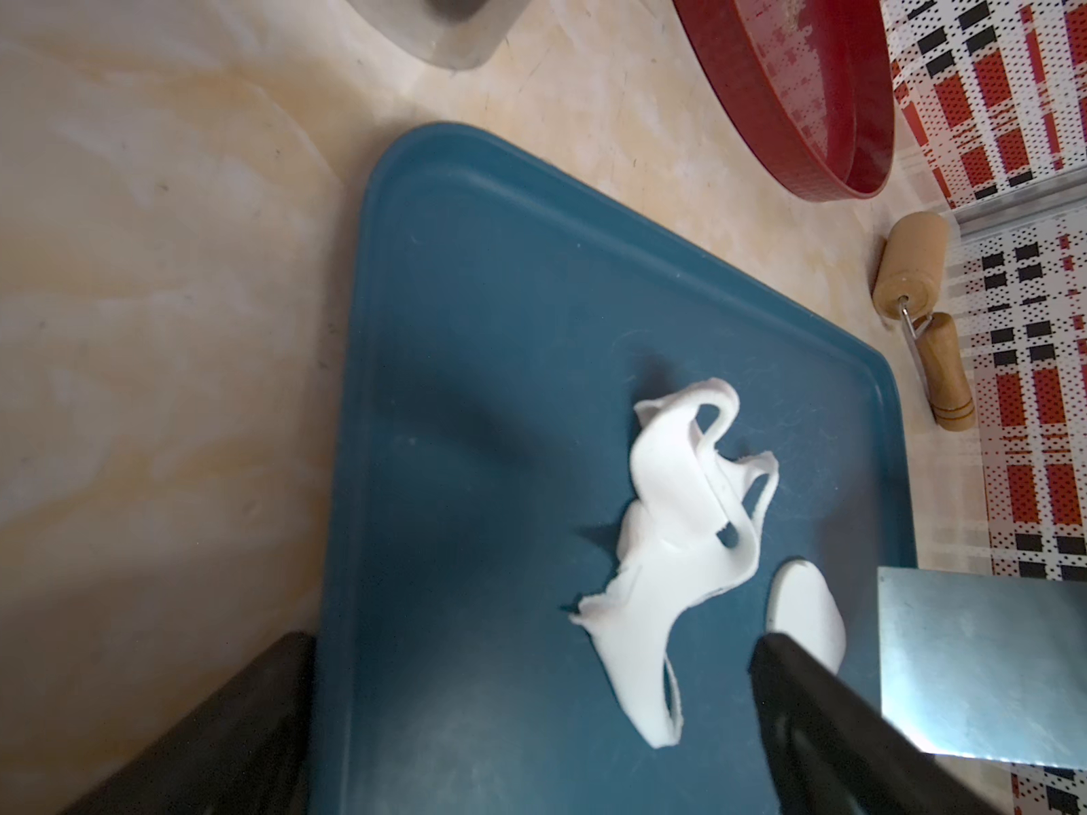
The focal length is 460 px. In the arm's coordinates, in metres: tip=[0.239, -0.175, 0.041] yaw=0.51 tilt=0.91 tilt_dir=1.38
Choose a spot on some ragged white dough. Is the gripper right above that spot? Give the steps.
Ragged white dough: at (675, 562)
Spot straight below the gripper: (468, 632)
Error right in the picture ~ 0.077 m
Error up in the picture ~ 0.010 m
Picture right, in the arm's axes = (cos(yaw), sin(yaw)) = (cos(0.51), sin(0.51)) = (0.873, 0.488)
Picture up, in the arm's axes = (-sin(yaw), cos(yaw)) = (-0.488, 0.873)
Move = error right * picture right + error up * picture up = 0.077 * (0.873, 0.488) + 0.010 * (-0.488, 0.873) = (0.062, 0.046) m
Goal = tip + move = (0.239, -0.175) + (0.062, 0.046) = (0.301, -0.129) m
Length of the move = sqrt(0.062**2 + 0.046**2) = 0.077 m
Lined up (within 0.02 m)? 0.077 >= 0.02, so no
